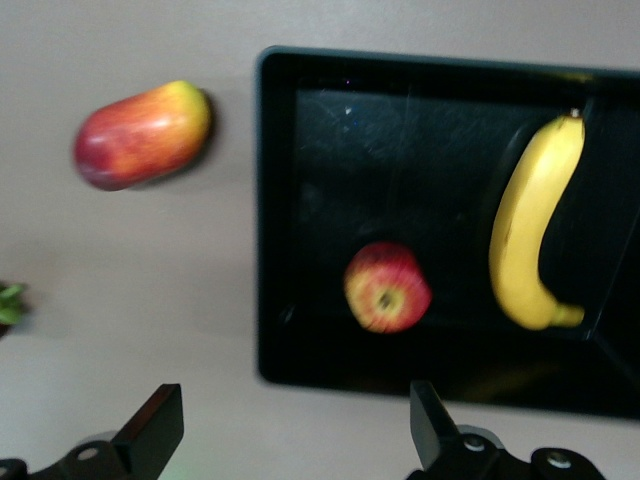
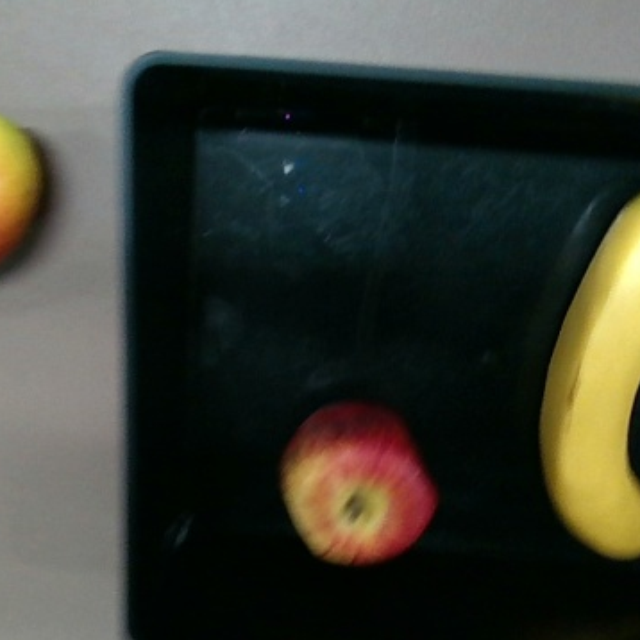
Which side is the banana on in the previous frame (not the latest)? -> Right
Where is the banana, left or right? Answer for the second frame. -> Right
